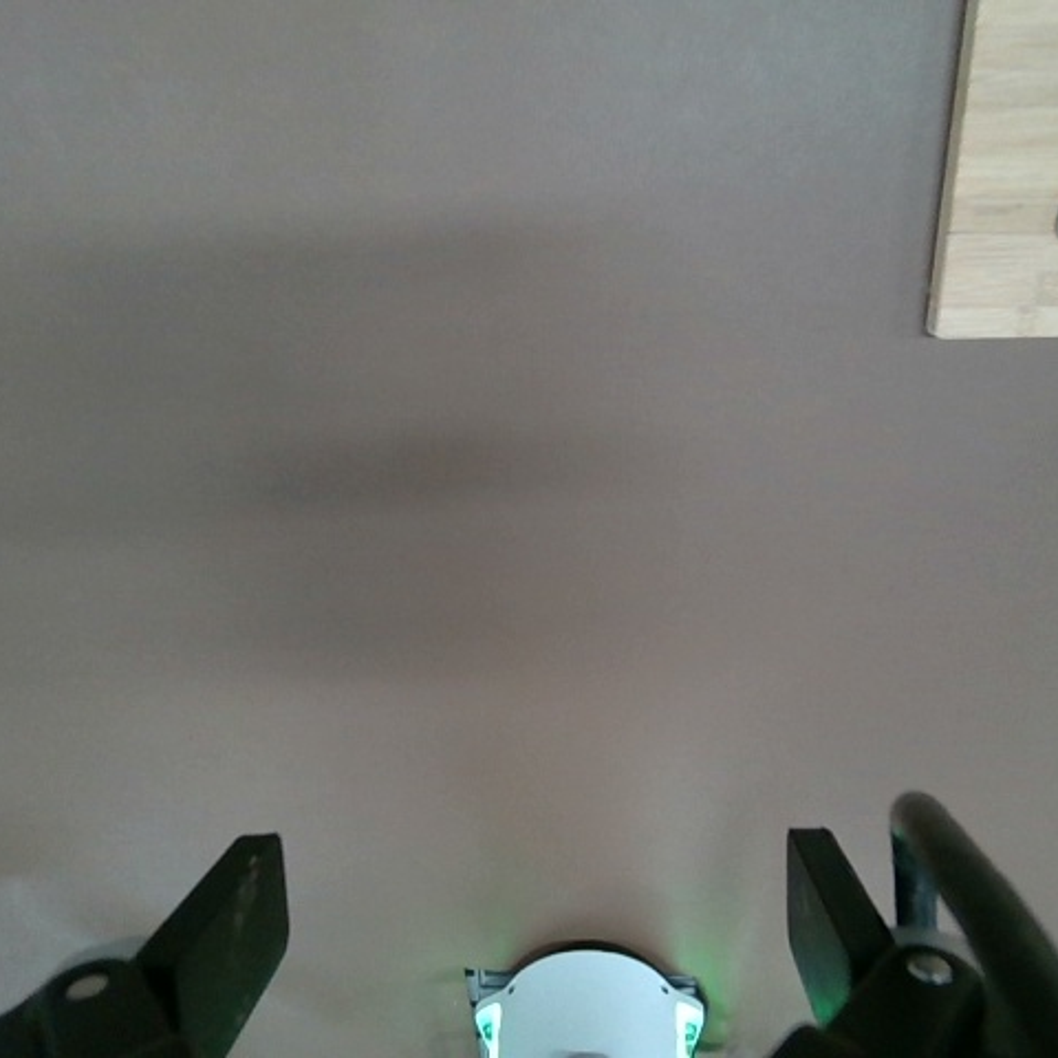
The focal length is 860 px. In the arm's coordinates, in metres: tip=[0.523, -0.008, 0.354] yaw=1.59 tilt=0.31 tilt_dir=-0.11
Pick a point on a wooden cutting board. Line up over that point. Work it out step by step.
Wooden cutting board: at (1039, 67)
Where the gripper would land: (590, 383)
Gap right in the image: about 0.219 m
Gap up in the image: about 0.159 m
Image right, in the arm's axes = (cos(yaw), sin(yaw)) = (cos(1.59), sin(1.59)) = (-0.019, 1.000)
Image up, in the arm's axes = (-sin(yaw), cos(yaw)) = (-1.000, -0.019)
Move = gap right * image right + gap up * image up = 0.219 * (-0.019, 1.000) + 0.159 * (-1.000, -0.019) = (-0.163, 0.216) m
New position = tip + move = (0.523, -0.008) + (-0.163, 0.216) = (0.360, 0.208) m
Distance to move = sqrt((-0.163)^2 + 0.216^2) = 0.271 m
Lined up before moving (within 0.02 m)? 0.271 >= 0.02, so no
